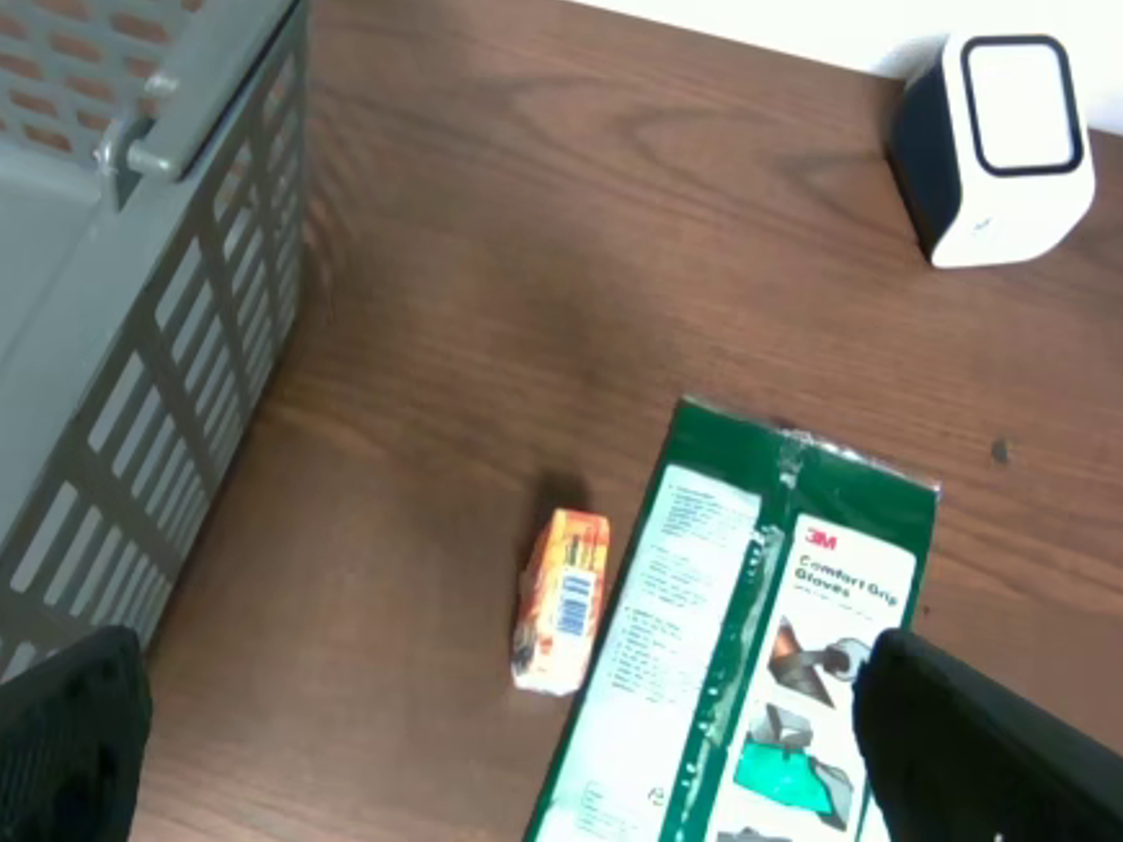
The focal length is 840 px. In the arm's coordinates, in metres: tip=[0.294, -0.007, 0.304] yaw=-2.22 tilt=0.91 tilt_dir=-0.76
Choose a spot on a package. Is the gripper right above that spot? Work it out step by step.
Package: pixel (561, 582)
Spot straight below the gripper: (393, 747)
Offset right in the picture ≈ 0.067 m
Offset up in the picture ≈ 0.064 m
Picture right, in the arm's axes = (cos(yaw), sin(yaw)) = (cos(-2.22), sin(-2.22)) = (-0.605, -0.797)
Picture up, in the arm's axes = (-sin(yaw), cos(yaw)) = (0.797, -0.605)
Move = offset right · picture right + offset up · picture up = 0.067 · (-0.605, -0.797) + 0.064 · (0.797, -0.605) = (0.010, -0.092) m
Target = tip + move = (0.294, -0.007) + (0.010, -0.092) = (0.304, -0.099) m
Distance to move = √(0.010² + (-0.092)²) = 0.093 m
Lined up (within 0.02 m)? 0.093 ≥ 0.02, so no
